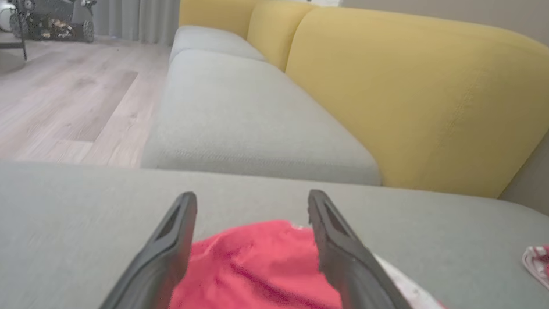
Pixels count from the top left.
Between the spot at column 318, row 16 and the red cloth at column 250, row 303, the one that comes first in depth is the red cloth at column 250, row 303.
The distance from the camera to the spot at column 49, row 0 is 2.42 m.
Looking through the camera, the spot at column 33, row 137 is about 1.04 m away.
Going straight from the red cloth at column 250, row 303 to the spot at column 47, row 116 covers 1.46 m.
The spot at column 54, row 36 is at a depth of 2.47 m.
